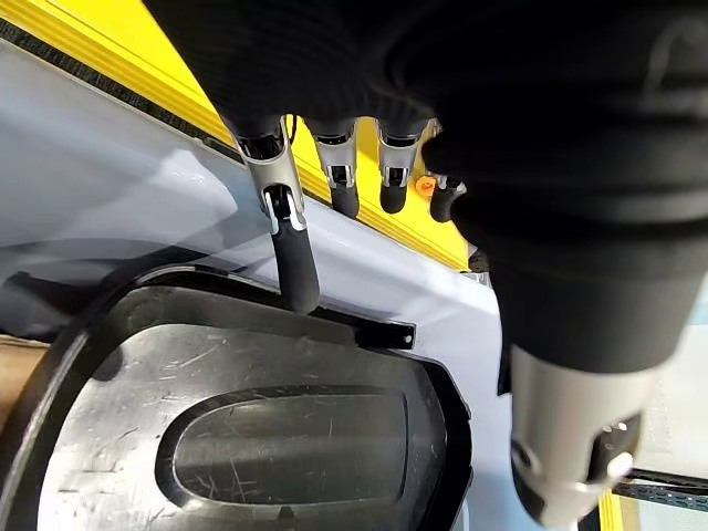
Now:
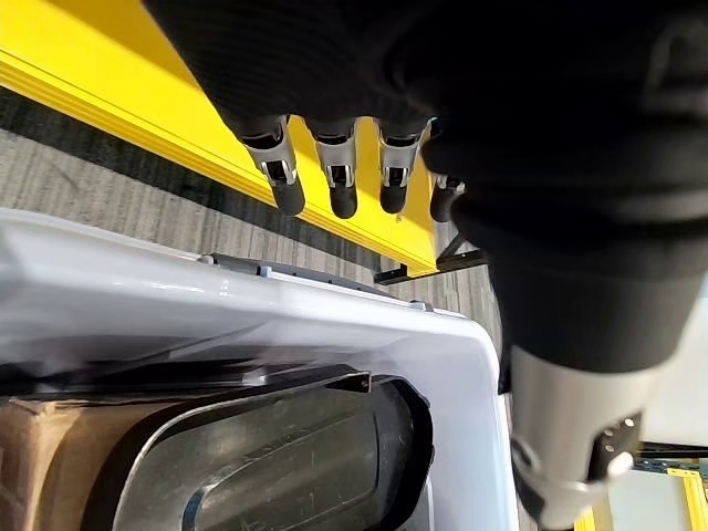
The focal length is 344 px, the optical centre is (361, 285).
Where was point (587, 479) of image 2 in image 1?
on the gripper
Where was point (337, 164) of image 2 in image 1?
on the gripper
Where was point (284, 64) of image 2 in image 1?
on the gripper
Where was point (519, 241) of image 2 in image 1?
on the gripper
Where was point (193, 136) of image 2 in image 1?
hidden
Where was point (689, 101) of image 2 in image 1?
on the gripper
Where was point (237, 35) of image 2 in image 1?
on the gripper
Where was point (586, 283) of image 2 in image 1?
on the gripper
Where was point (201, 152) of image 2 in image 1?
hidden
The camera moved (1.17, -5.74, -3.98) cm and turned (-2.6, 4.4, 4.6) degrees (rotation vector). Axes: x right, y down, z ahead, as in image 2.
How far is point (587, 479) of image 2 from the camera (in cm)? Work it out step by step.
In image 1: it moves with the camera, so can't triangulate
Estimated depth ≈ 6.8 cm
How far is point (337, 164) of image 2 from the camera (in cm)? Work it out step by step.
In image 1: it moves with the camera, so can't triangulate
Estimated depth ≈ 15.8 cm
